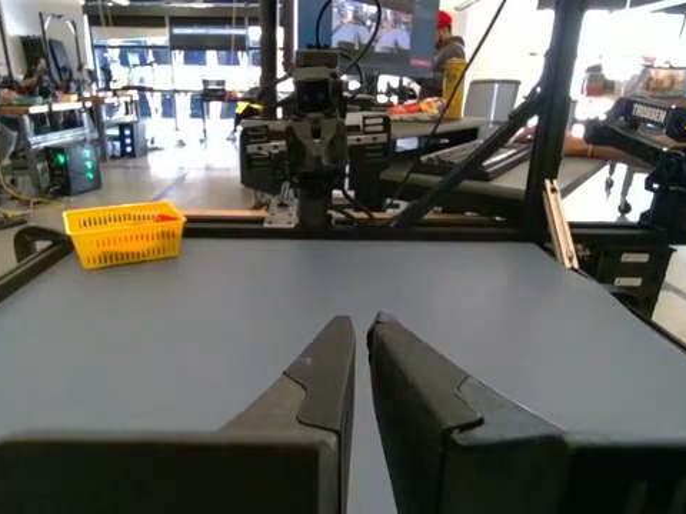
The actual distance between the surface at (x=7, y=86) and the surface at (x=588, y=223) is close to 505.7 centimetres.
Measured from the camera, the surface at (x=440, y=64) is 145.9 centimetres away.
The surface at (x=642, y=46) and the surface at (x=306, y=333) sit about 495.2 centimetres from each other.
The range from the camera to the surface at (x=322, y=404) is 6.4 centimetres.
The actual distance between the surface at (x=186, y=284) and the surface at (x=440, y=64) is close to 120.5 centimetres.
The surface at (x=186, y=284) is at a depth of 56.2 centimetres.
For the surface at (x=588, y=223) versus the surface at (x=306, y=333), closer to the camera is the surface at (x=306, y=333).
